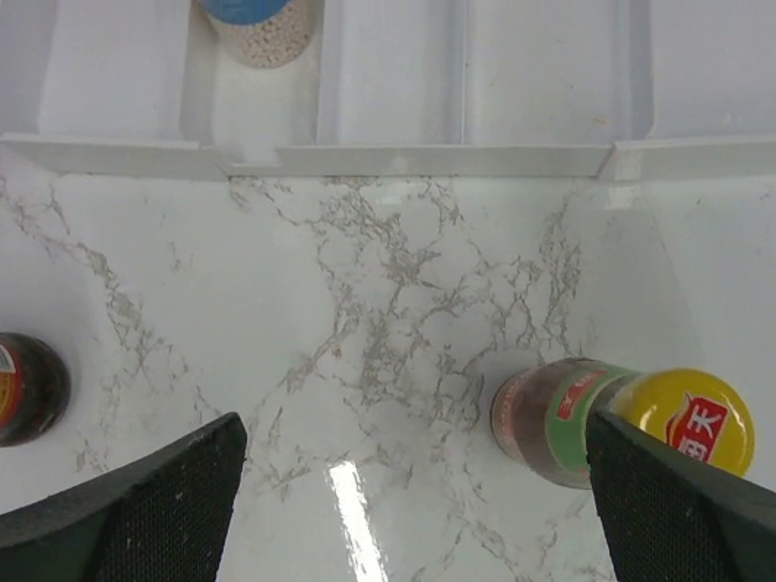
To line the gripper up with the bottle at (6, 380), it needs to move 21.2 centimeters left.
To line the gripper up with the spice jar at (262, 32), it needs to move 8.8 centimeters left.
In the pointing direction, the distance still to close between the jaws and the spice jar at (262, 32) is 27.0 centimeters.
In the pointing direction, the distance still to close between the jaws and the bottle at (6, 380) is 9.6 centimeters.
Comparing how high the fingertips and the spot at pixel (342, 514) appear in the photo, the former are higher.
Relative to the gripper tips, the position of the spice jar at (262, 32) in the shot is higher.
